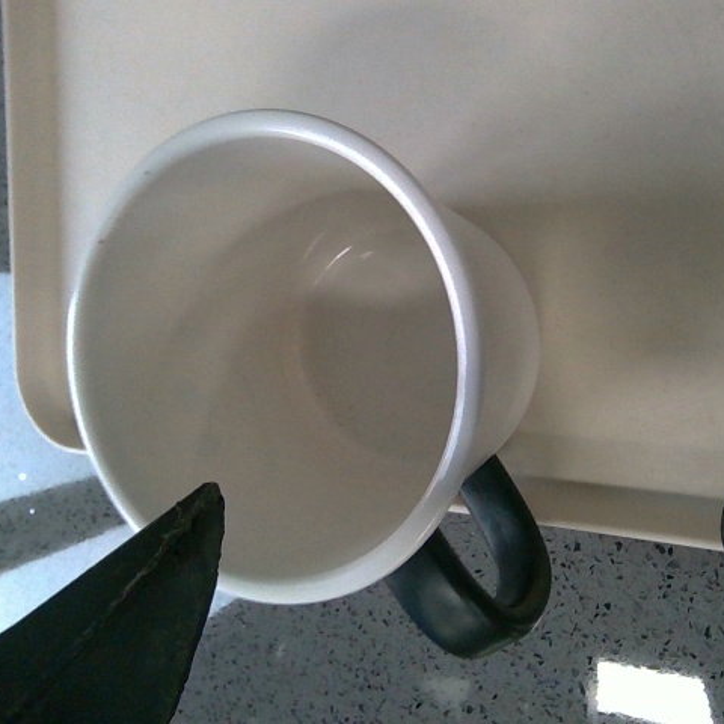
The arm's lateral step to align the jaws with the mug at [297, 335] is 50 mm to the left.
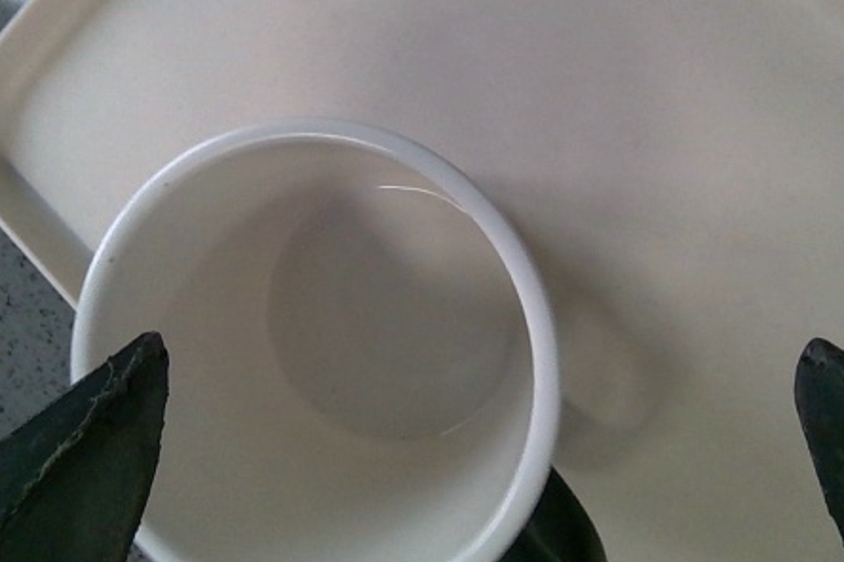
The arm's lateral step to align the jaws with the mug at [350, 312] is 28 mm to the left.
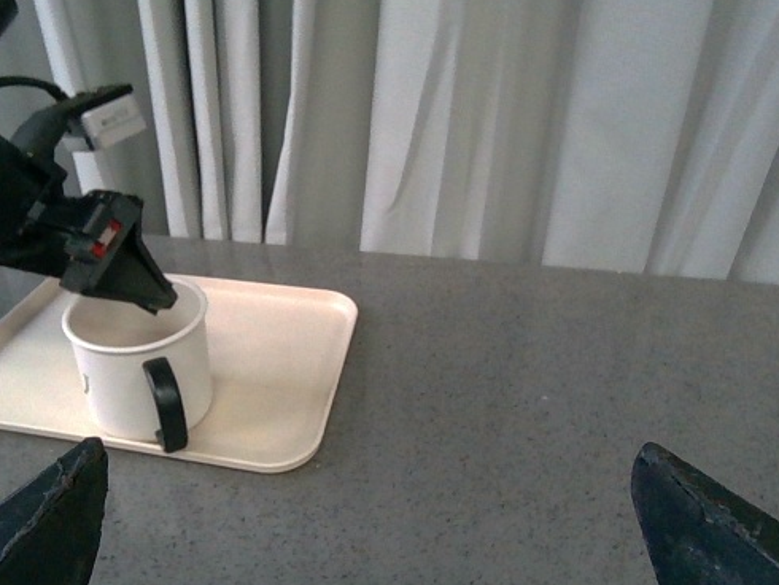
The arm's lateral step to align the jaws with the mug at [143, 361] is 118 mm to the left.
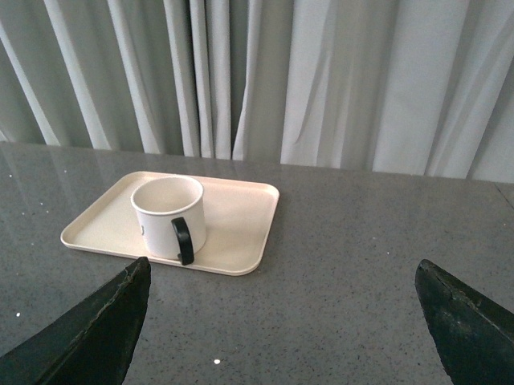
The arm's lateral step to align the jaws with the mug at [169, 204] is 141 mm to the left.
